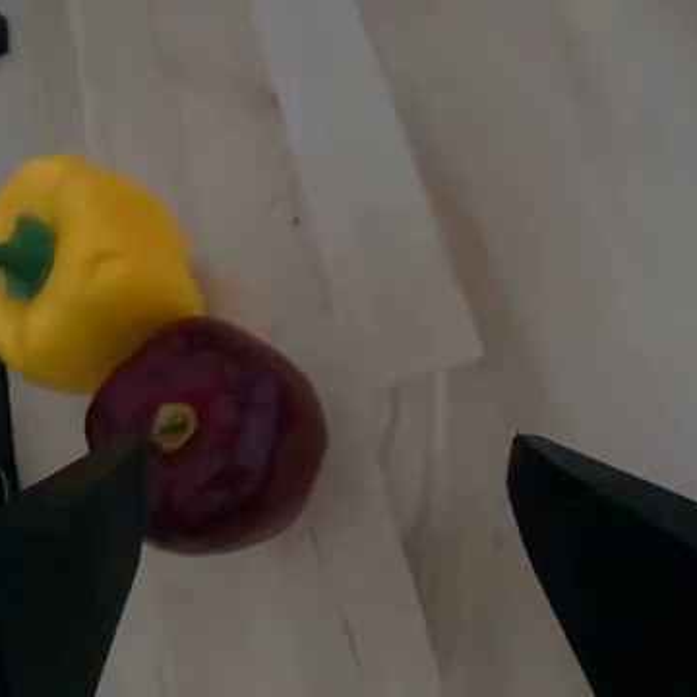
Operator: If the yellow pepper located at (80, 279) is the target, is a leftward correction in the camera view the wrong move?
Robot: no
Operator: To crop this photo so the red fruit located at (208, 393) stays in but the yellow pepper located at (80, 279) is cut off, which side should I trim from, right or left?
Robot: left
Operator: A scan reads the image's pixels row by row starting from the top. Which does it reach first, the yellow pepper located at (80, 279) or the red fruit located at (208, 393)?
Robot: the yellow pepper
